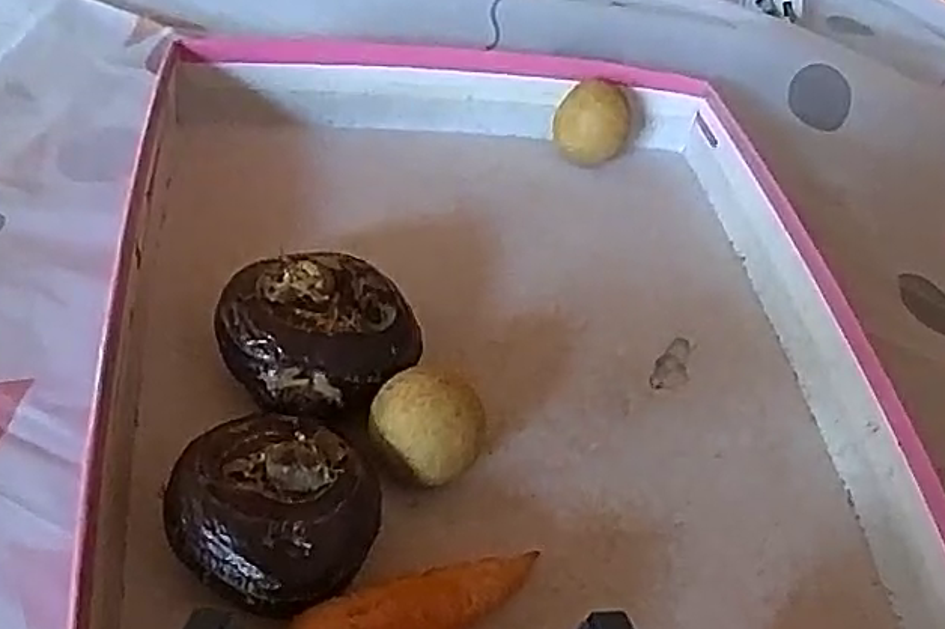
The image puts the small pale fruit seen at (423, 417) at a depth of 0.194 metres.
Edge to edge, the small pale fruit seen at (423, 417) spans 0.025 metres.
